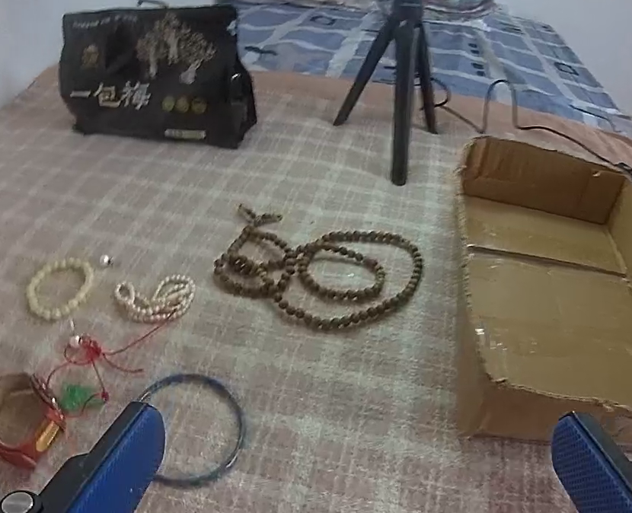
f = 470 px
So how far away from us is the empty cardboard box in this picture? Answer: 32.6 centimetres
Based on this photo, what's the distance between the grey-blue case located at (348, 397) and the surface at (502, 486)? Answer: I'd need a view that shows the grey-blue case, and this one doesn't.
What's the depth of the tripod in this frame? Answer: 42.1 centimetres
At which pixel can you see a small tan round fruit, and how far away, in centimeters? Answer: No small tan round fruit in view, so I can't say.
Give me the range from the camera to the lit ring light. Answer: I can't answer that: there isn't a lit ring light in the photo.
